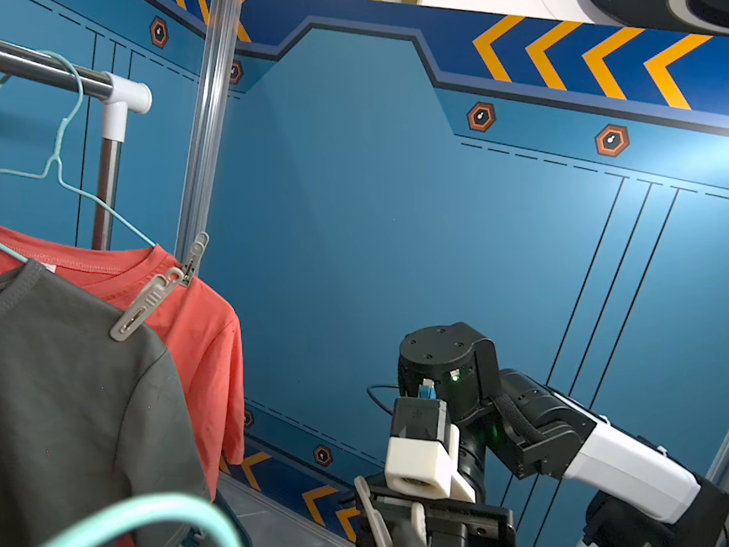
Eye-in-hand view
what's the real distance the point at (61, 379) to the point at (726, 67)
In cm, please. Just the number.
87.4
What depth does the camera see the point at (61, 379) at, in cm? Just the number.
31.5
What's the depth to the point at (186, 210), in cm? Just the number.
88.5
